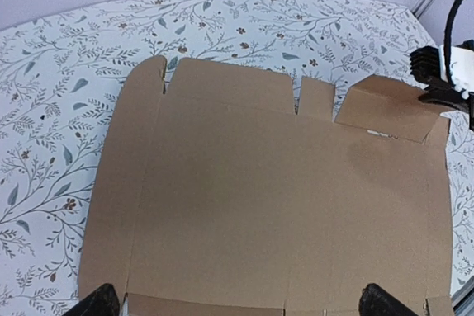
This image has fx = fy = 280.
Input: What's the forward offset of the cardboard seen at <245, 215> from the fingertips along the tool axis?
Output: Estimated 20.6 cm.
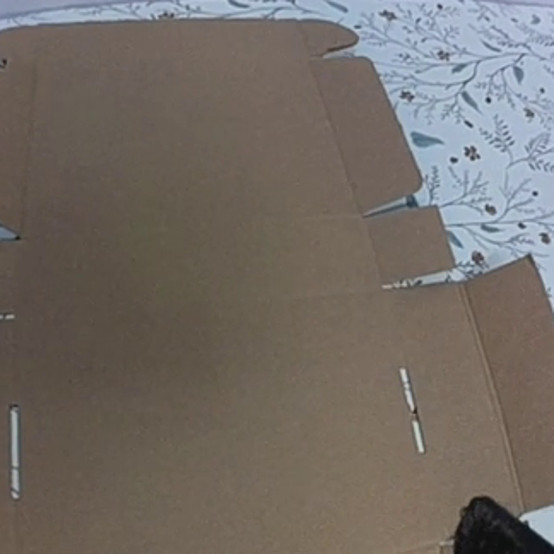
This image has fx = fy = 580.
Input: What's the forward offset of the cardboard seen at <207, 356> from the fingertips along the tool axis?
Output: Estimated 24.4 cm.
